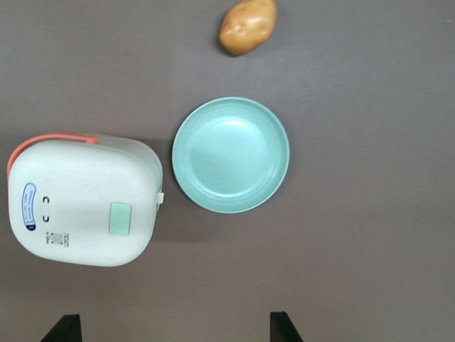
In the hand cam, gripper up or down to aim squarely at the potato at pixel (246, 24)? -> Up
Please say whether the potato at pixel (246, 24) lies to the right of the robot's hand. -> Yes
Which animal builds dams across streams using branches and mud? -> The beaver
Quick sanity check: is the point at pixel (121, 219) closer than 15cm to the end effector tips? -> No
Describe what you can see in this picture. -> A white appliance with a red handle, a round turquoise plate and a potato are on a plain grey-brown surface, with dark gripper tips at the bottom edge.
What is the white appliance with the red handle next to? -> It is next to the turquoise plate.
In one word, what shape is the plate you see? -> Round
